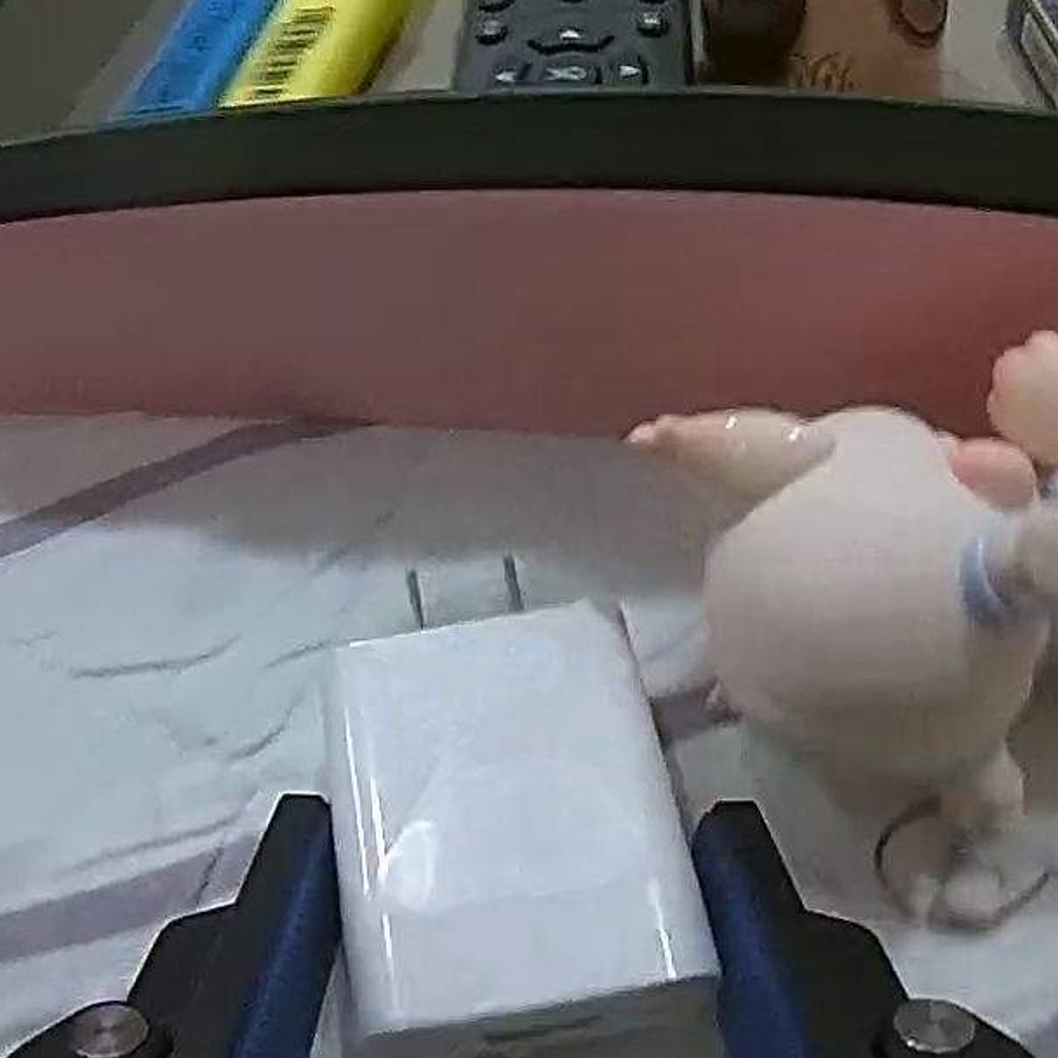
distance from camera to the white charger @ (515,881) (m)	0.105
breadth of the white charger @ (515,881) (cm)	3.5
